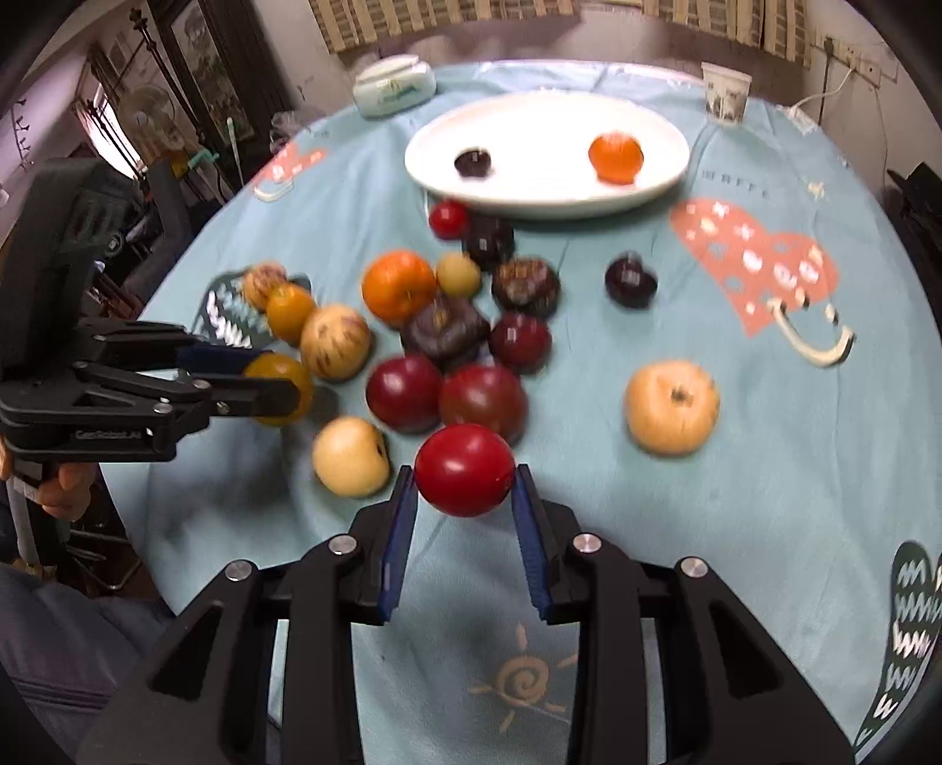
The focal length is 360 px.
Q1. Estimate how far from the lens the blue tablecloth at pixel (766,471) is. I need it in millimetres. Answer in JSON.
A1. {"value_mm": 131}

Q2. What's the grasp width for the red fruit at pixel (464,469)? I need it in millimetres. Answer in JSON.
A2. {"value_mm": 31}

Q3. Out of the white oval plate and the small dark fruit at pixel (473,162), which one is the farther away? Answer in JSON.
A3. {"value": "small dark fruit"}

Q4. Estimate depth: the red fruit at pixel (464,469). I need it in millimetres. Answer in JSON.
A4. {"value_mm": 106}

